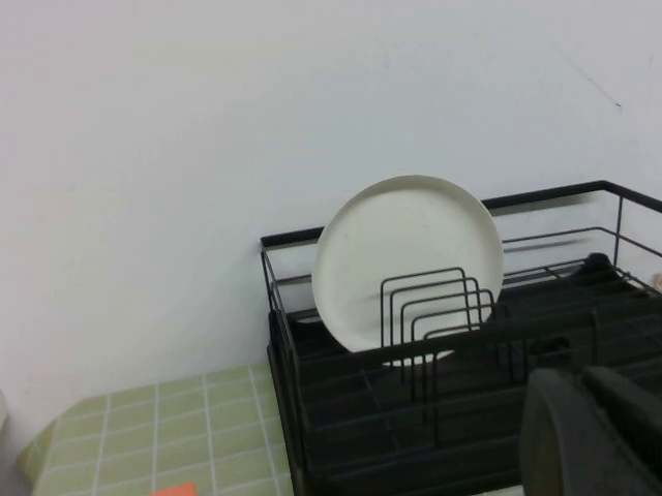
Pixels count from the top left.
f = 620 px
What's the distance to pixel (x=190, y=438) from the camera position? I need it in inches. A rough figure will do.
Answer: About 23 inches
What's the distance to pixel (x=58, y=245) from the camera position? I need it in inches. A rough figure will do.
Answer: About 25 inches
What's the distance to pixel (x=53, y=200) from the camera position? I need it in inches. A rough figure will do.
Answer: About 24 inches
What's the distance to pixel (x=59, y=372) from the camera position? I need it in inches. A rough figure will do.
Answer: About 27 inches
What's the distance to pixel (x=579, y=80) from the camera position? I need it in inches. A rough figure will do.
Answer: About 27 inches
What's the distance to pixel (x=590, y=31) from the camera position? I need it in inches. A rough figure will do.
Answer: About 26 inches
